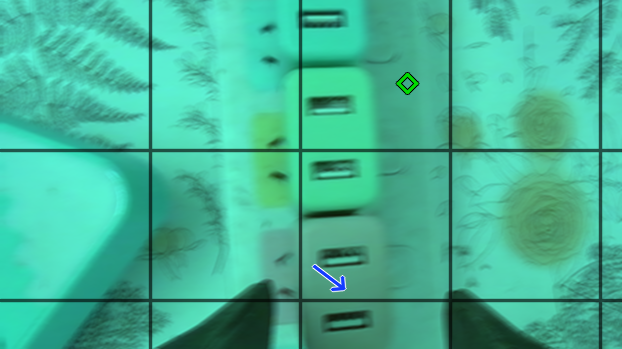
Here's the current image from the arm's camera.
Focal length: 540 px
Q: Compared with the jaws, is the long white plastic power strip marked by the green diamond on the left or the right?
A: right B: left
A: A
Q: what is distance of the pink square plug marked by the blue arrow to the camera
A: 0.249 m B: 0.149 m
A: B
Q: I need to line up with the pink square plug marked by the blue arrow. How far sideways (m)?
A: left by 0.005 m
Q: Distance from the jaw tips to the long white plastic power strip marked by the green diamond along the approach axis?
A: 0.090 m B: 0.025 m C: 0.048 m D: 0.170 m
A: A
